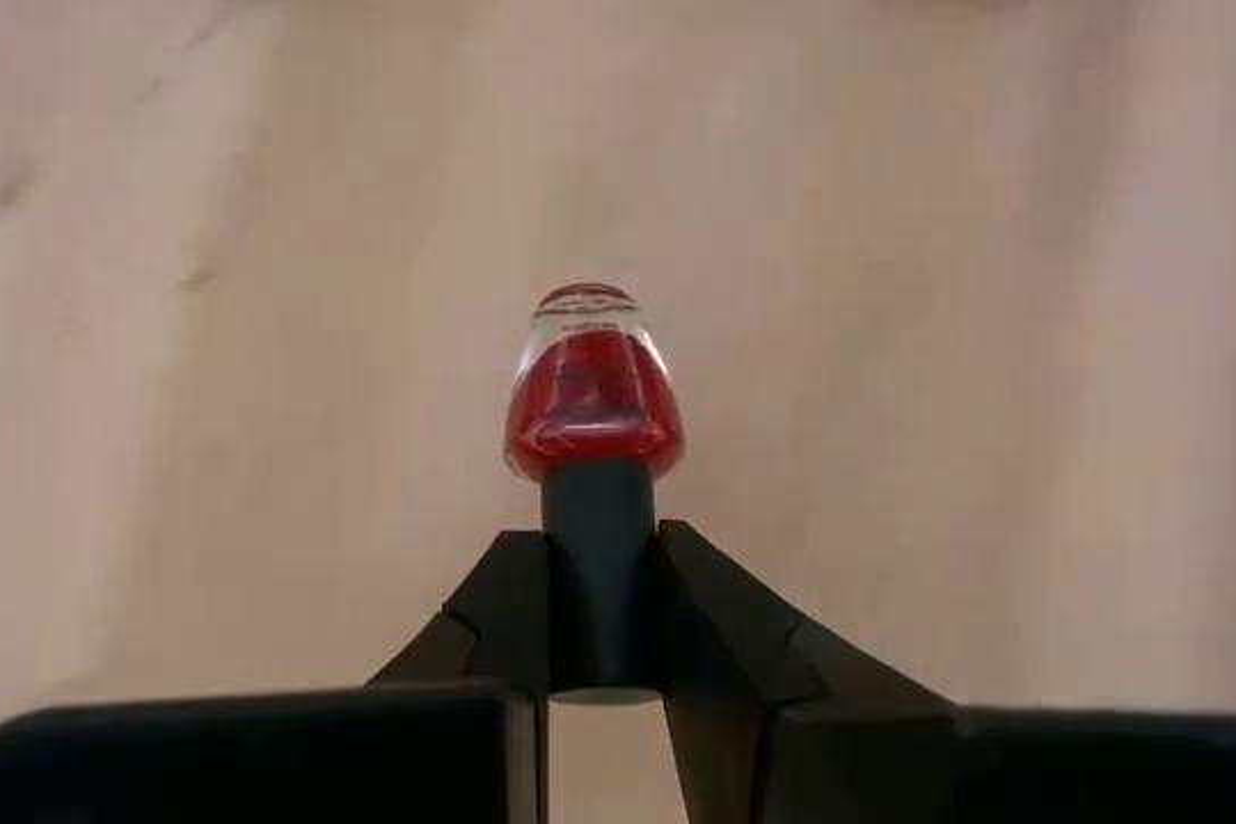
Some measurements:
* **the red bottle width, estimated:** 2.3 centimetres
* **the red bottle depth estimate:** 10.5 centimetres
